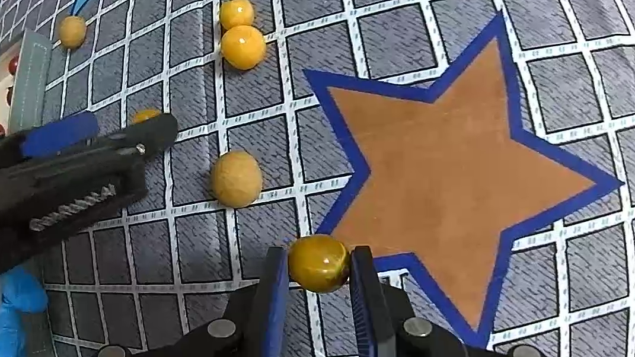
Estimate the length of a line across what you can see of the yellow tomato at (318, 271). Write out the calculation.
True span: about 2.0 cm
Edges: (318, 234), (318, 293)
Span in pixels = 293 - 234 = 59 px
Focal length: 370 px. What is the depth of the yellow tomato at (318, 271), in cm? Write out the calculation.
Distance = focal length * true span / span in pixels = 370 * 2.0 / 59 = 12.5 cm
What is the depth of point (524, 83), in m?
0.148
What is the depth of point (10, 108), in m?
0.215
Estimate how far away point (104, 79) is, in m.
0.228
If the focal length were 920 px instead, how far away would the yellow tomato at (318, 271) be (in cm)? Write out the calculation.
Distance = focal length * true span / span in pixels = 920 * 2.0 / 59 = 31.2 cm
